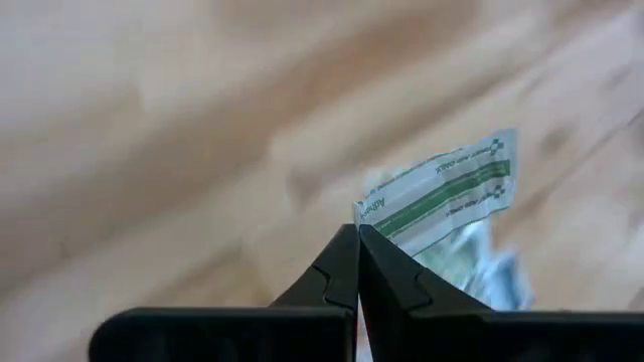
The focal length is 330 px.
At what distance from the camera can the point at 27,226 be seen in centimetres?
15.1

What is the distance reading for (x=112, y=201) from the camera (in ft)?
0.54

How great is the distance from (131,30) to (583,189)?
366 mm

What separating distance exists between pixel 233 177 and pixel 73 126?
82 mm

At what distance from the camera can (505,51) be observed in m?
0.27

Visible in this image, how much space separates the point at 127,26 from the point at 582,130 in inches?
14.48

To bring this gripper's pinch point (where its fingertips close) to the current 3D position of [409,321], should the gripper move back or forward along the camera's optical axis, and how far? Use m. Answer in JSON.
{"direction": "back", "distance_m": 0.054}

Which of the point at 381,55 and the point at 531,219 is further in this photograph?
the point at 531,219

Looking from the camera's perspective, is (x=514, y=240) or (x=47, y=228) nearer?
(x=47, y=228)

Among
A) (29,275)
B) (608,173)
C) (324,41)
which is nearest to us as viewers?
(29,275)

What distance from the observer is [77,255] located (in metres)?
0.16

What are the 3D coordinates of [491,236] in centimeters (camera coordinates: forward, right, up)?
(24.5, 12.7, -4.0)

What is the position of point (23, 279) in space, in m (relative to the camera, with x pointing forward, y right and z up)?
(0.148, -0.138, -0.043)

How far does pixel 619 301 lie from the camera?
11.33 inches

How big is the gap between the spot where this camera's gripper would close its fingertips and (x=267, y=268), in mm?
93

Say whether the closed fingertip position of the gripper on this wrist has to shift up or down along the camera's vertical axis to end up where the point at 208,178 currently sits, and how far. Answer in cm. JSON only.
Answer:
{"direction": "up", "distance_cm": 2.2}

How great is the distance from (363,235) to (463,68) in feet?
0.72

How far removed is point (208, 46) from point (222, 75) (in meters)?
0.02

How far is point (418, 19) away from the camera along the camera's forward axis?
0.24 meters

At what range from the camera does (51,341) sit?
0.15 m

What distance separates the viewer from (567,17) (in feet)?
1.01

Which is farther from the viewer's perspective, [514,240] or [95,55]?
[514,240]

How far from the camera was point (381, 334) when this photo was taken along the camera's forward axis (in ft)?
0.24

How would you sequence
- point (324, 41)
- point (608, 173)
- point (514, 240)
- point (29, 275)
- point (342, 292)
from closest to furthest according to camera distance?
point (342, 292)
point (29, 275)
point (324, 41)
point (514, 240)
point (608, 173)

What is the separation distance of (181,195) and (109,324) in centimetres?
15.1

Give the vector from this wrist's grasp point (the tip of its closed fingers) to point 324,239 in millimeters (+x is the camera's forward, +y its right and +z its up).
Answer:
(91, -10, -15)

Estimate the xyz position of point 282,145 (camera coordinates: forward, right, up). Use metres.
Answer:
(0.198, -0.025, 0.024)
